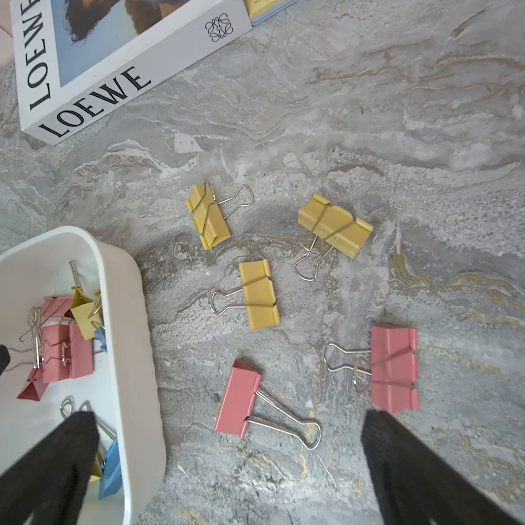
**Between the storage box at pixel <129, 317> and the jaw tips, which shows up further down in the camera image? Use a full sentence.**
The jaw tips are further down in the camera image.

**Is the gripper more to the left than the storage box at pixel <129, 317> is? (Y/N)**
N

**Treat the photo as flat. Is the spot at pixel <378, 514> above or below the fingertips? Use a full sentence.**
The spot at pixel <378, 514> appears below the fingertips in the photo.

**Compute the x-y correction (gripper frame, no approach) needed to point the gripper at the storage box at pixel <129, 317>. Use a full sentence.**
The sideways and vertical offset from the gripper's axis to the storage box at pixel <129, 317> is 9.0cm to the left and 6.8cm down.

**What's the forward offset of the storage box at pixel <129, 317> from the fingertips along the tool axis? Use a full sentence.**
Along the tool axis, the storage box at pixel <129, 317> sits beyond the tool tip by 14.2cm.

